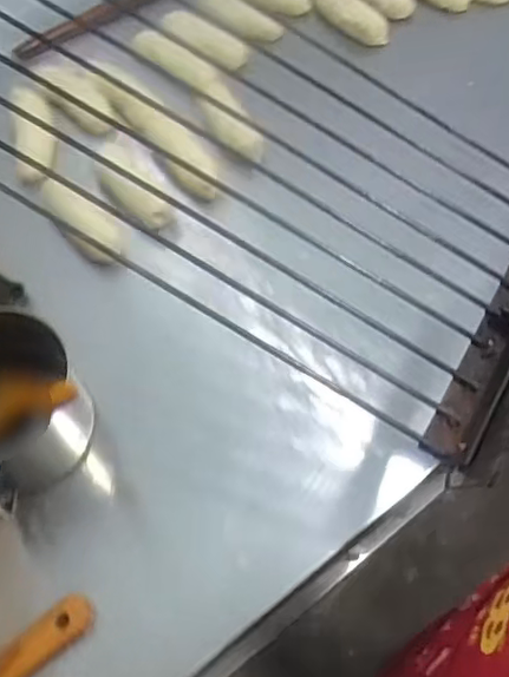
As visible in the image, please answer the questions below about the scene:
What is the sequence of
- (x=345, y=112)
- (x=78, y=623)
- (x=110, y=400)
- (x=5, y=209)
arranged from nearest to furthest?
(x=345, y=112)
(x=78, y=623)
(x=110, y=400)
(x=5, y=209)

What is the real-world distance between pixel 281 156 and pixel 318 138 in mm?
33

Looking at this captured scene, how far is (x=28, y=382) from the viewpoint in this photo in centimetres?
62.9

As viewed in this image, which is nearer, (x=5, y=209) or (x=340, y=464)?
(x=340, y=464)

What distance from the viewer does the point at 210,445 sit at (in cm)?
72.9

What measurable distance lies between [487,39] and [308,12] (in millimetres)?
263

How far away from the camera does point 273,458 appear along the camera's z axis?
686 millimetres

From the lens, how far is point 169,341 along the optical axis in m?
0.780

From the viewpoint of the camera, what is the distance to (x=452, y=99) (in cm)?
97.4

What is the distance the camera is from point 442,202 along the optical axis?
21.66 inches

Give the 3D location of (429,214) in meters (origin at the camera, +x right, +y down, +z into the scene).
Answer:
(0.135, -0.096, 0.544)

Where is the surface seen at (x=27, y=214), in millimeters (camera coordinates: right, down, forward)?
(-301, -166, 961)

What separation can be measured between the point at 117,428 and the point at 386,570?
0.822 meters

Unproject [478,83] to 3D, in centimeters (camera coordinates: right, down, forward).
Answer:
(31.7, -36.2, 98.2)

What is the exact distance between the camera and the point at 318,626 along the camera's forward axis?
1.340m

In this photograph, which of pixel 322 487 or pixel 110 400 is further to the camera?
pixel 110 400

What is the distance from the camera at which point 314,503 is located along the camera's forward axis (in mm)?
652

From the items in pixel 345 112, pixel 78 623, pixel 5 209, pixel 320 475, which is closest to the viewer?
pixel 345 112

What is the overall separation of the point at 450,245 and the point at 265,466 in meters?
0.281

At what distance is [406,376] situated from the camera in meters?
0.687

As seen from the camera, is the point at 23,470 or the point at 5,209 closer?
the point at 23,470

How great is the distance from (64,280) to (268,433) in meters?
0.313

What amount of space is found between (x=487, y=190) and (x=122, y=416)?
0.431m
